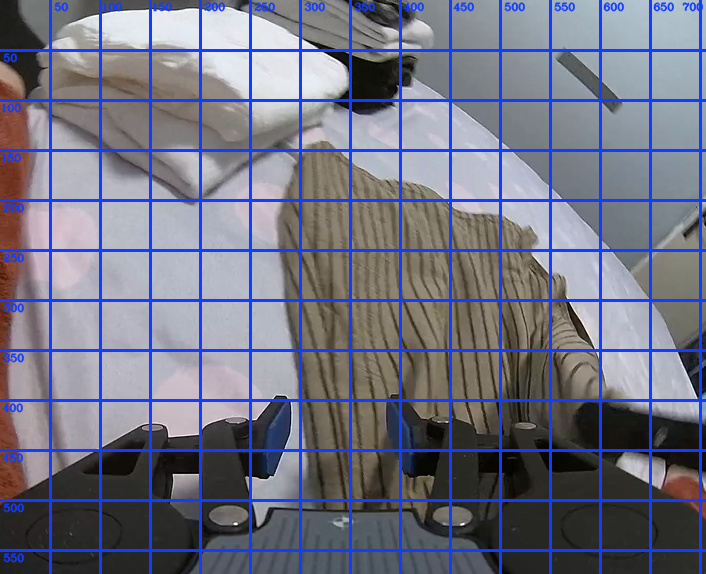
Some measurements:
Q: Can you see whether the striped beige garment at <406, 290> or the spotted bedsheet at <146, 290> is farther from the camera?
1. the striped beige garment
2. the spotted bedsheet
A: 1. the striped beige garment
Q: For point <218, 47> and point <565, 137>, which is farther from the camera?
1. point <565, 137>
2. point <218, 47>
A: 1. point <565, 137>
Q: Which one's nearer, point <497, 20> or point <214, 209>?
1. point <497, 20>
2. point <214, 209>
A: 2. point <214, 209>
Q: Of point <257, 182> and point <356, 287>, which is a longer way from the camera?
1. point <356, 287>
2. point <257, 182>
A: 2. point <257, 182>
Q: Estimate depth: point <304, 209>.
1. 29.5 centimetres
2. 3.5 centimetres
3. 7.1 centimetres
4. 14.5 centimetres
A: 1. 29.5 centimetres
